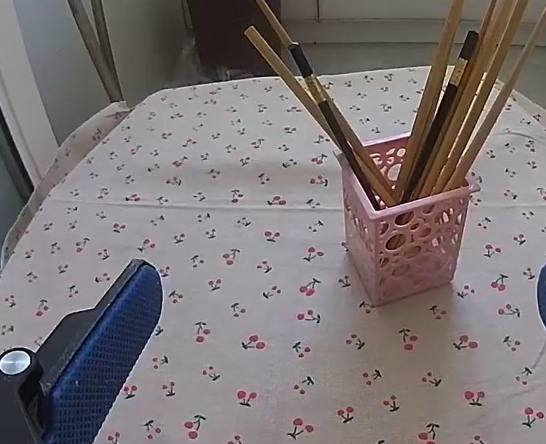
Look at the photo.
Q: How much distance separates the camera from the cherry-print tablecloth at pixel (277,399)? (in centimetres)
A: About 29.8 centimetres.
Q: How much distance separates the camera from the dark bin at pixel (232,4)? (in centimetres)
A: About 93.3 centimetres.
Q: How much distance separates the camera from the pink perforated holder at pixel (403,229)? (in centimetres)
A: About 29.0 centimetres.
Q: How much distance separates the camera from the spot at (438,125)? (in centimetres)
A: About 29.8 centimetres.
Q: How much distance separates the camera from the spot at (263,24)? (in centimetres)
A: About 99.1 centimetres.
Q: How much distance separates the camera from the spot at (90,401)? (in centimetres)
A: About 8.2 centimetres.
